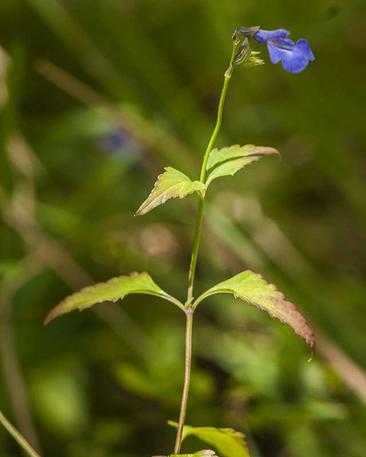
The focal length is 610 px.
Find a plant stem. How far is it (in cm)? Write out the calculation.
Location: (194, 261)
Endpoints: (174, 450), (234, 41)
Span in pixels = sqrt((234 - 174)^2 + (450 - 41)^2) = 413 px
Actual span: about 10.9 cm
Distance = focal length * actual span / span in pixels = 610 * 10.9 / 413 = 16.1 cm
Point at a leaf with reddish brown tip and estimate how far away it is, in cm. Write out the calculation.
Location: (264, 301)
Endpoints: (224, 281), (314, 337)
Span in pixels = sqrt((314 - 224)^2 + (337 - 281)^2) = 106 px
Actual span: about 2.9 cm
Distance = focal length * actual span / span in pixels = 610 * 2.9 / 106 = 16.7 cm
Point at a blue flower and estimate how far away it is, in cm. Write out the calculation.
Location: (281, 47)
Endpoints: (242, 27), (308, 62)
Span in pixels = sqrt((308 - 242)^2 + (62 - 27)^2) = 75 px
Actual span: about 2.1 cm
Distance = focal length * actual span / span in pixels = 610 * 2.1 / 75 = 17.1 cm
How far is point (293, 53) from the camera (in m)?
0.167
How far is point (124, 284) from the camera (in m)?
0.175
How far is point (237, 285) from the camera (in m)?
0.170
